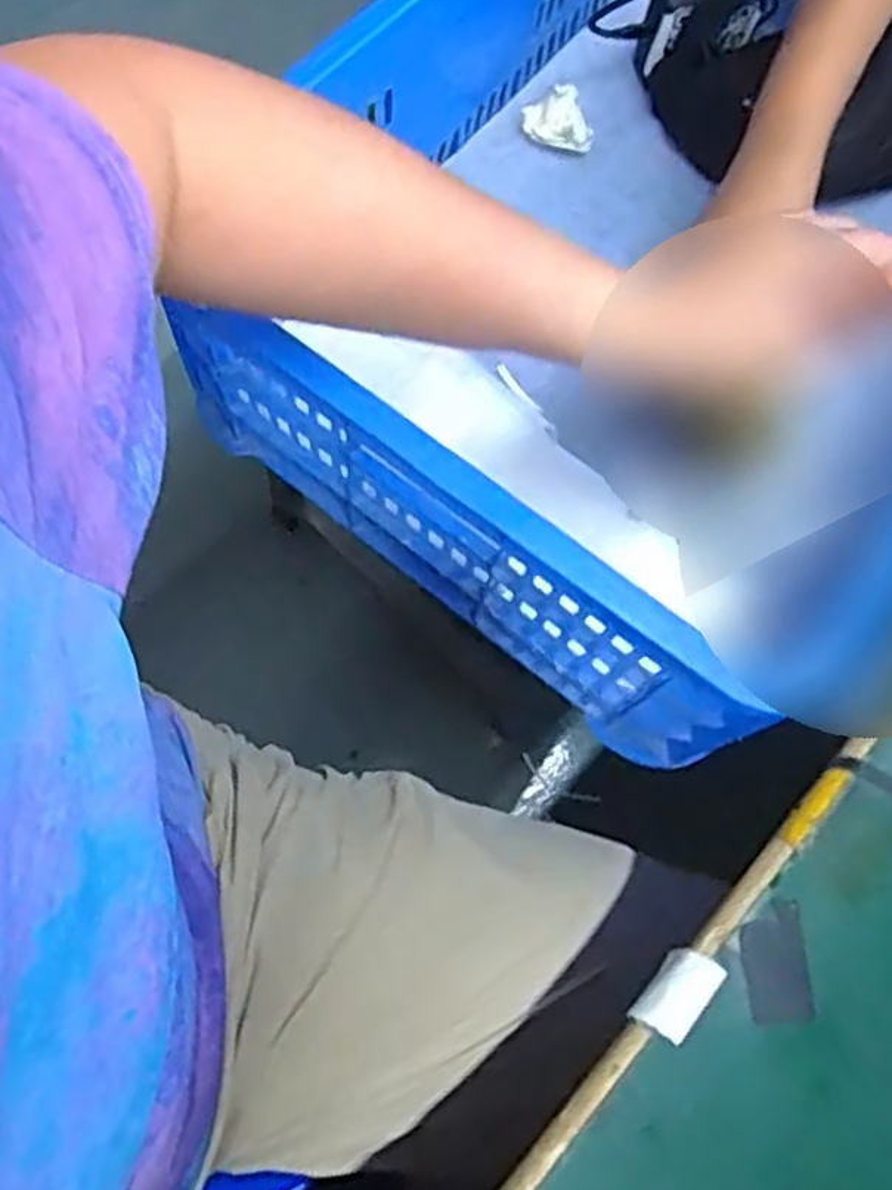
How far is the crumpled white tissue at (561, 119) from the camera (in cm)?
69.8
